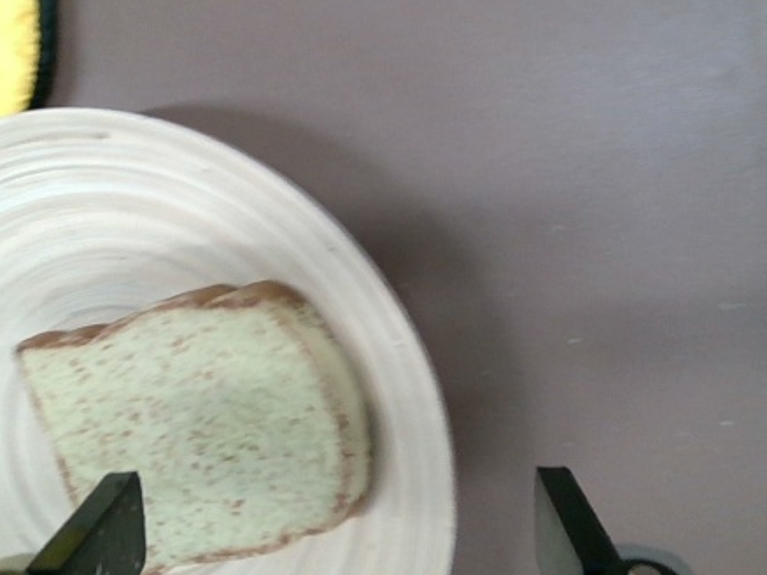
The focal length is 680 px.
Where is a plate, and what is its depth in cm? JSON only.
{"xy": [67, 216], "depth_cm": 28.7}
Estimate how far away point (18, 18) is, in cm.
29.6
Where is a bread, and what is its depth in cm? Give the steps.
Location: (218, 391)
Opposite edges: (169, 300), (241, 556)
Span in pixels = √((241 − 169)² + (556 − 300)²) = 266 px
Physical span ≈ 11.0 cm
Distance = focal length × physical span / span in pixels = 680 × 11.0 / 266 = 28.1 cm
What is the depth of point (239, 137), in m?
0.30
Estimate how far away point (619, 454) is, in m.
0.27
